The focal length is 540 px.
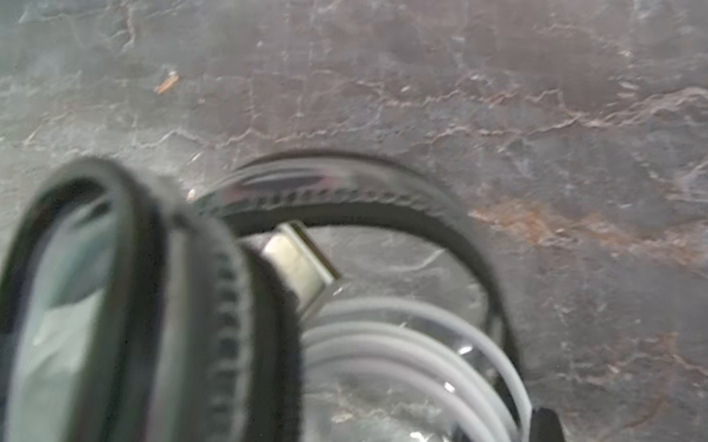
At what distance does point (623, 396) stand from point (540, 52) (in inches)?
3.65

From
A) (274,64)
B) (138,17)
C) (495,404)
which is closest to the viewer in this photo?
(495,404)

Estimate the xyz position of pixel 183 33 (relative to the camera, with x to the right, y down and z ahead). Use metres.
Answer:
(-0.055, -0.061, 0.201)

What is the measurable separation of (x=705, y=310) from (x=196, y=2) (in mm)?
187

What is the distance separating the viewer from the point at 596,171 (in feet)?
0.457

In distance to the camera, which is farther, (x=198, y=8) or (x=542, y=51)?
(x=198, y=8)

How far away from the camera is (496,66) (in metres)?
0.154

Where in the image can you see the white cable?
(408,355)

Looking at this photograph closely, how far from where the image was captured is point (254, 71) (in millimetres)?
188

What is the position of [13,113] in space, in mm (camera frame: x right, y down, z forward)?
(-116, -38, 227)

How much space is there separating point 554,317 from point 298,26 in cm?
11.9

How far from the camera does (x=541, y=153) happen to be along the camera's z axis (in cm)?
14.6

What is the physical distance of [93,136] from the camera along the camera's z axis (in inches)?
8.33

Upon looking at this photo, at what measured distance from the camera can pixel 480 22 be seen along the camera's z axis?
0.514 feet

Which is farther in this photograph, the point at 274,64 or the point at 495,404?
the point at 274,64

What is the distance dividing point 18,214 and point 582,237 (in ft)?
0.624

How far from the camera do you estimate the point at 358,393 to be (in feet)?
0.539

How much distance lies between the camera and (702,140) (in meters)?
0.127
